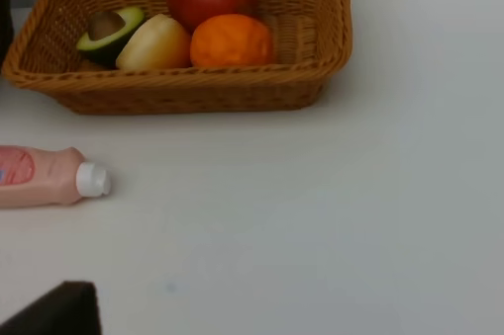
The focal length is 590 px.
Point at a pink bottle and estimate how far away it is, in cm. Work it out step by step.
Position in the image: (36, 176)
Edges: (55, 151), (55, 203)
Apparent size = 203 - 151 = 52 px
Physical size ≈ 4.1 cm
Distance = focal length * physical size / apparent size = 590 * 4.1 / 52 = 46.5 cm
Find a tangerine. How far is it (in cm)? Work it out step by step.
Position in the image: (230, 40)
Edges: (193, 41), (273, 38)
Apparent size = sqrt((273 - 193)^2 + (41 - 38)^2) = 80 px
Physical size ≈ 6.9 cm
Distance = focal length * physical size / apparent size = 590 * 6.9 / 80 = 50.9 cm
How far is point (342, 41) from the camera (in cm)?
49.6
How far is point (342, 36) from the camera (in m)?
0.501
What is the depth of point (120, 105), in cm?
51.5
